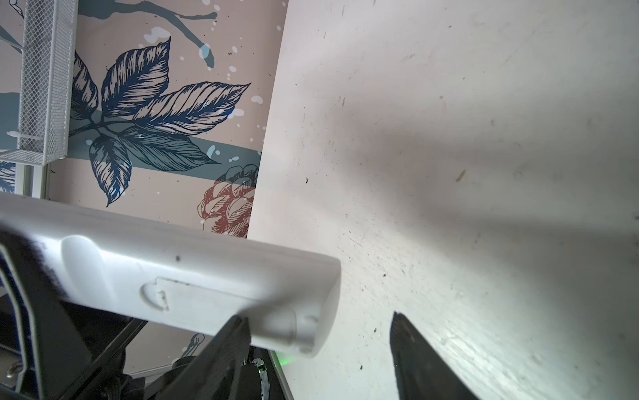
- With respect to the gripper, is the closed battery cover at (221, 302) located on the left or on the right? Format: JSON
- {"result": "left"}
- Camera-to-closed battery cover at (221, 302) range, in inches? Format: JSON
- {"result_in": 3.6}
- Figure out if the end effector must move up or down in its own image frame to point at the closed battery cover at (221, 302). Format: JSON
- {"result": "up"}
